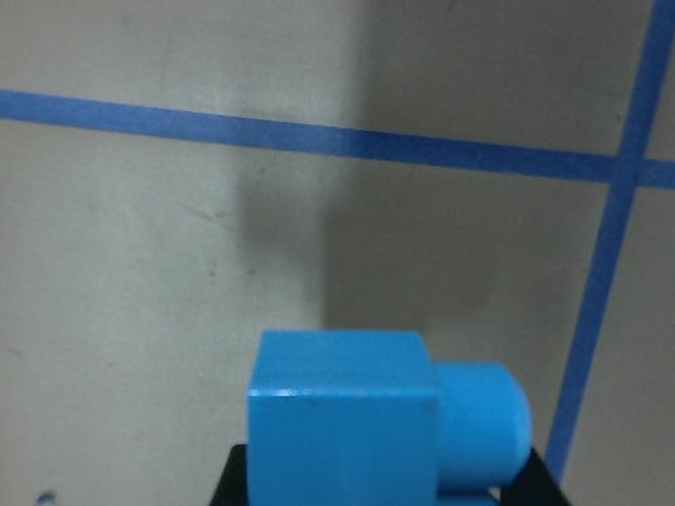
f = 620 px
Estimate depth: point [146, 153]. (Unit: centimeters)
It's roughly 21.9 cm from the lens.

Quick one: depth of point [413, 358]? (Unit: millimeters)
I'd estimate 133 mm.

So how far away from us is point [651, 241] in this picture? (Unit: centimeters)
Maybe 23.0 cm.

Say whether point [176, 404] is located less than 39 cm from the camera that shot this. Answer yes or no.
yes

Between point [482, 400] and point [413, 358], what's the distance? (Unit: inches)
The distance is about 0.7 in.

